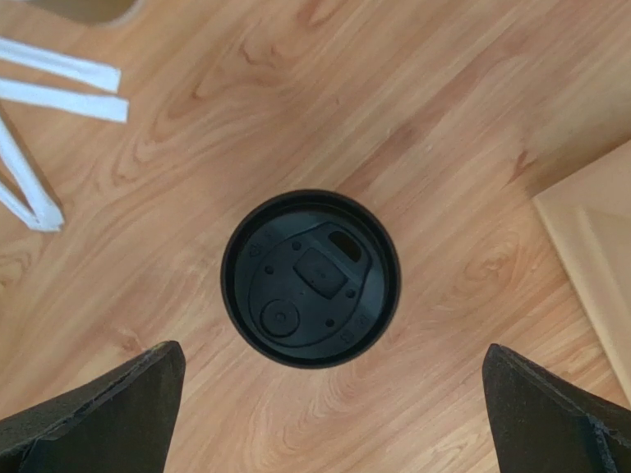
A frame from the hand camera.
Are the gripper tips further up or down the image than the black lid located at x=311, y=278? Down
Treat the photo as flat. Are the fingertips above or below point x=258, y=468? Above
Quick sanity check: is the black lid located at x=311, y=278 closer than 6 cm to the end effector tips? No
